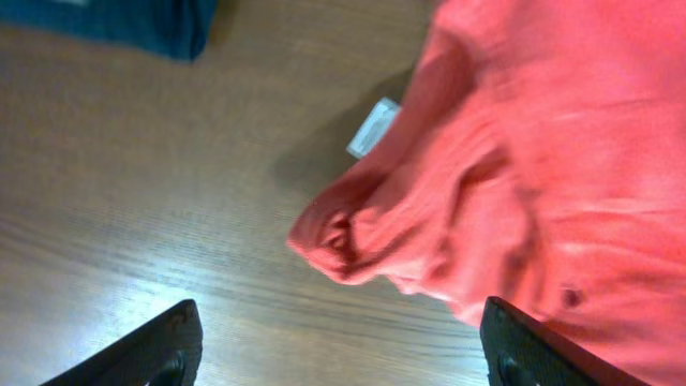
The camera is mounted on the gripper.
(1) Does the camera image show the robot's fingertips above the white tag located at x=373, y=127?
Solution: no
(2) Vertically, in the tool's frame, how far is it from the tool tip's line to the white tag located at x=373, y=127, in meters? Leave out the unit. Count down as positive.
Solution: -0.019
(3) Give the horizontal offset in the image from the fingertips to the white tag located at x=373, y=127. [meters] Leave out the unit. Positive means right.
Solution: 0.017
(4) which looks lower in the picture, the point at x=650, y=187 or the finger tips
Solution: the finger tips
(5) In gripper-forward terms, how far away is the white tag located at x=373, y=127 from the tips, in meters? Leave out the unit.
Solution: 0.123
